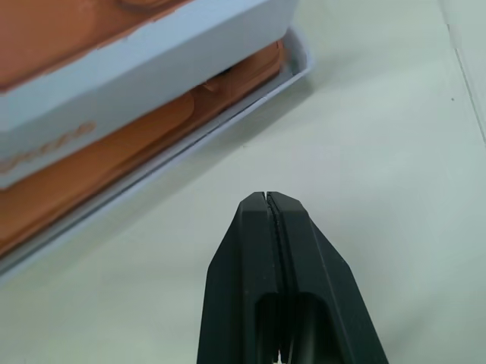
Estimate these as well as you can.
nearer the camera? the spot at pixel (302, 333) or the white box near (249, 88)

The spot at pixel (302, 333).

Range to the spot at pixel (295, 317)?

2.4 inches.

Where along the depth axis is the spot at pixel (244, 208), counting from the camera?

3.1 inches.

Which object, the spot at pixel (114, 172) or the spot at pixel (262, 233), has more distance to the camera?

The spot at pixel (114, 172).

